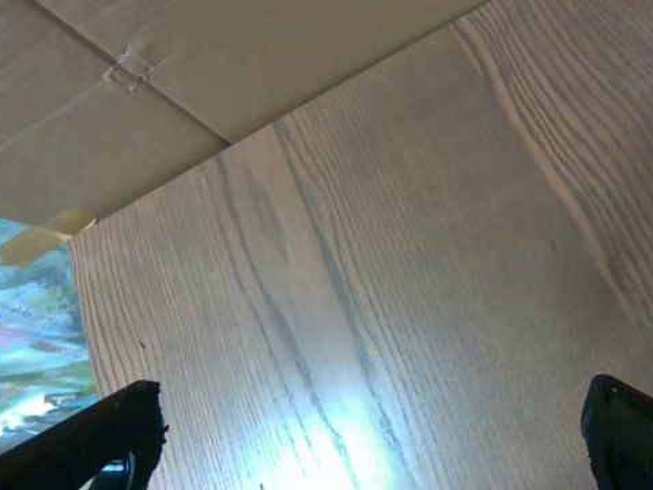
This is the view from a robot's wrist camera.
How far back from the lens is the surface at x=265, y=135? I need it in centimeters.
43.4 centimeters
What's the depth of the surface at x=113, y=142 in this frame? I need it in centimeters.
38.9 centimeters
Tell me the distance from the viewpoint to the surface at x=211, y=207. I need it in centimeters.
43.7 centimeters
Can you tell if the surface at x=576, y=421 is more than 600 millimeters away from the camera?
no
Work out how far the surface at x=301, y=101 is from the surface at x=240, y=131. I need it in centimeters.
6.5 centimeters
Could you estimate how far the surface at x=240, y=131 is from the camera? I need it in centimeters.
43.2 centimeters
